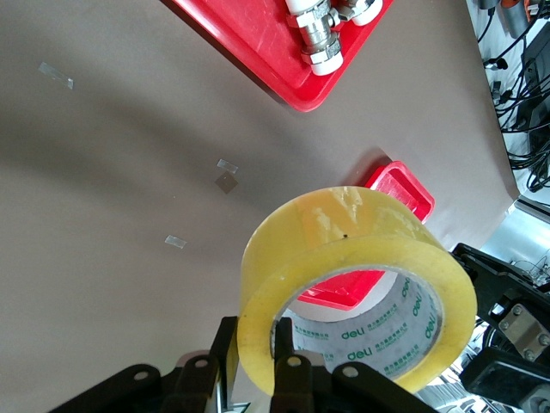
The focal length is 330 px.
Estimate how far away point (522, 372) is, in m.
0.20
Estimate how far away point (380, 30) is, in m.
0.47
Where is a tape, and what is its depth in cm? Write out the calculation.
Position in the image: (329, 232)
Edges: (242, 291), (472, 288)
Apparent span = √((472 − 242)² + (291 − 288)²) = 230 px
Actual span ≈ 10.3 cm
Distance from the camera = focal length × actual span ÷ apparent span = 330 × 10.3 ÷ 230 = 14.8 cm
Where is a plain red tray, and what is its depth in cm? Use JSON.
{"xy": [253, 30], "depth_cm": 37.5}
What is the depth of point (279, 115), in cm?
45.8
